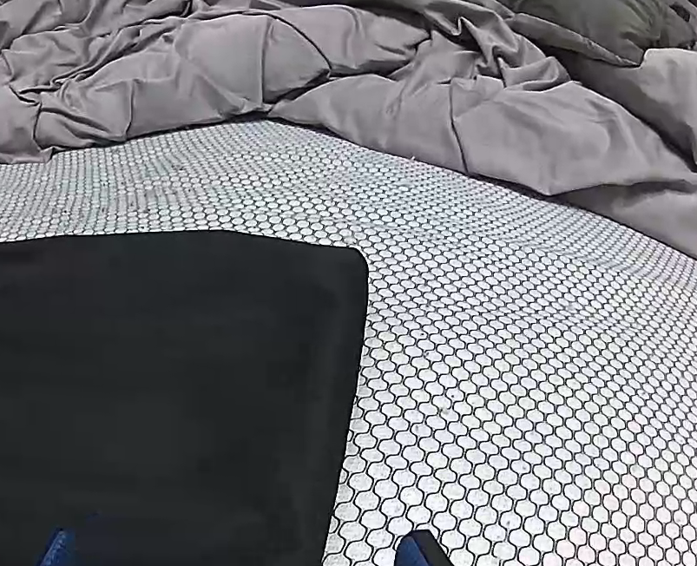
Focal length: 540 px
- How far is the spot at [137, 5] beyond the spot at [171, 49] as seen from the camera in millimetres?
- approx. 113mm
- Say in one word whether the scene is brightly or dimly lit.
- Brightly
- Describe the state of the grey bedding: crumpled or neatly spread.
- crumpled
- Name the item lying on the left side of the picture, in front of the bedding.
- a flat piece of black fabric
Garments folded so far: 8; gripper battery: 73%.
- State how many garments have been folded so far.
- 8 garments have been folded so far.
